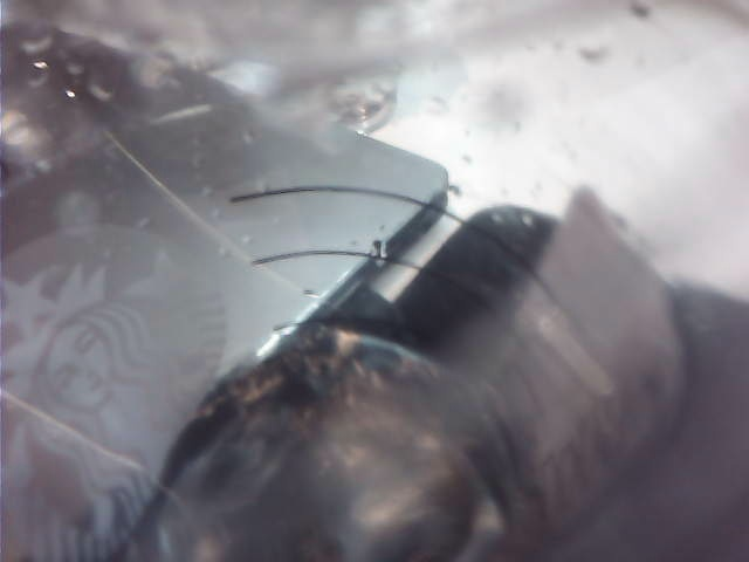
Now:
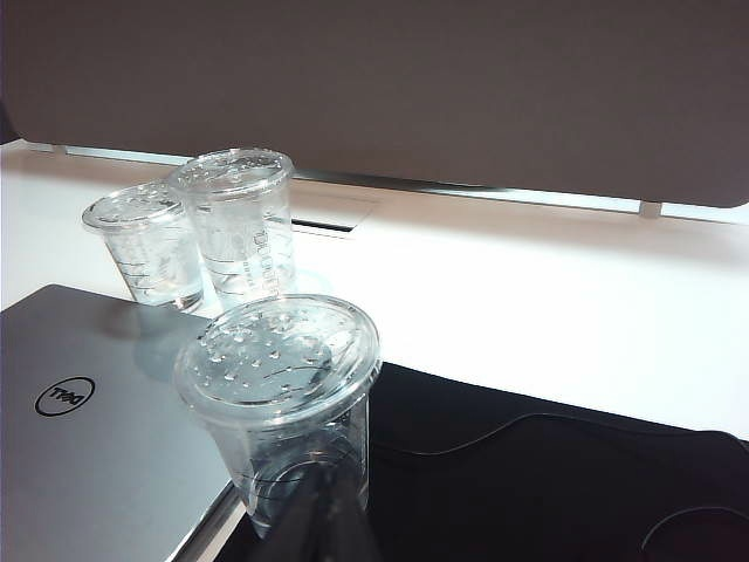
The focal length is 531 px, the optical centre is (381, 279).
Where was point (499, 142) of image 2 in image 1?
out of view
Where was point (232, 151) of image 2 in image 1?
out of view
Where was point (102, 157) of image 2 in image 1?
out of view
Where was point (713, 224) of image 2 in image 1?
out of view
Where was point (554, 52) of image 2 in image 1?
out of view
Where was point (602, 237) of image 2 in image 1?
out of view
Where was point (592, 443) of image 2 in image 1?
out of view
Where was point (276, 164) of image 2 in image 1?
out of view
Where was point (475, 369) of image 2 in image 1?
out of view
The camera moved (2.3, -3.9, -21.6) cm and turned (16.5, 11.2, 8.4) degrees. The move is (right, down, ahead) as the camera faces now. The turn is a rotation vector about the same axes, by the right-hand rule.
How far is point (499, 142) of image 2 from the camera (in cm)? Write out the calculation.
Match in image 1: out of view, so can't triangulate
Depth ≈ 63.1 cm
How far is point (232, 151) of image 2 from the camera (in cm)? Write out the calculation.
Match in image 1: out of view, so can't triangulate
Depth ≈ 43.2 cm
